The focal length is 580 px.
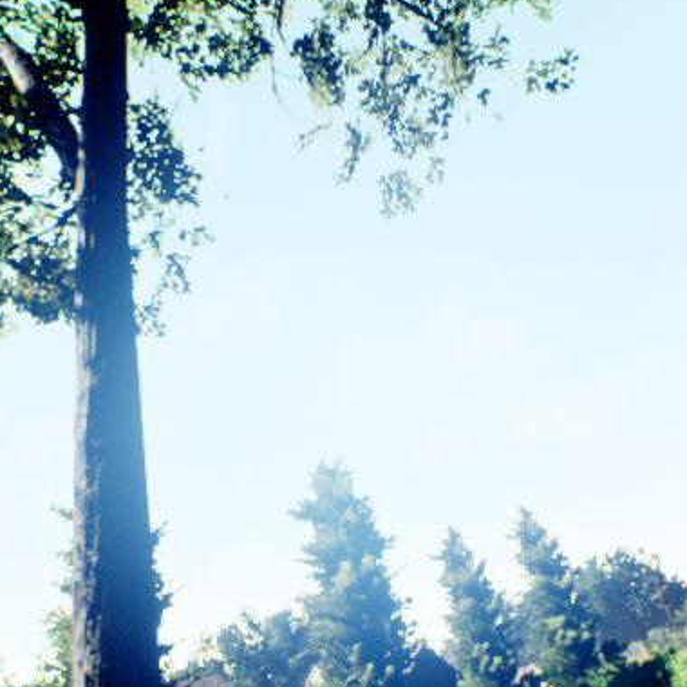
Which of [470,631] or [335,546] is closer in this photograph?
[335,546]

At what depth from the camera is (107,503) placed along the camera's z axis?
4.75m

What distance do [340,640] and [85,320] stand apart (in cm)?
2040

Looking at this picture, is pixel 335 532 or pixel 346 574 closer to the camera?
pixel 346 574

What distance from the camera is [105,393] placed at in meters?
5.29

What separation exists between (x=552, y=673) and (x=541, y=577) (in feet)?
16.9

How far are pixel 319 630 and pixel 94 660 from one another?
20.0 metres

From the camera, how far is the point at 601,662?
27.8 m

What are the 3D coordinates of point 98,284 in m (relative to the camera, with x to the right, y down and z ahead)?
(-2.34, -0.52, 5.93)

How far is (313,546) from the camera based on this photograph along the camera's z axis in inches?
934

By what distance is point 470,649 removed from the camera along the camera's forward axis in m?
25.7

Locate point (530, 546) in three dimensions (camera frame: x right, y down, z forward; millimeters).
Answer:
(11089, 12099, 32121)

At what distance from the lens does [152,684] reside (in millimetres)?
4188

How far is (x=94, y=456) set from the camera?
4.96 m

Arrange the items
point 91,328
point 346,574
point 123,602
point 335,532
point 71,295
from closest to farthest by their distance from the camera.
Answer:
point 123,602, point 91,328, point 71,295, point 346,574, point 335,532

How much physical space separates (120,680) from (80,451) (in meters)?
1.89

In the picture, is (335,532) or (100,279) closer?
(100,279)

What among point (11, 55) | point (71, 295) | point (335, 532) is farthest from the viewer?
point (335, 532)

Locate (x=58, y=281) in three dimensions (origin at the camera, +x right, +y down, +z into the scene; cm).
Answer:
(-371, -75, 813)

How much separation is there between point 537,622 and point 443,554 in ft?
27.1

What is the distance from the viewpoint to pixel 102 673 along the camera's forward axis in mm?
4057

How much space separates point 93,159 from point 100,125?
421 mm

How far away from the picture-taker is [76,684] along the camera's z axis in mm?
4079
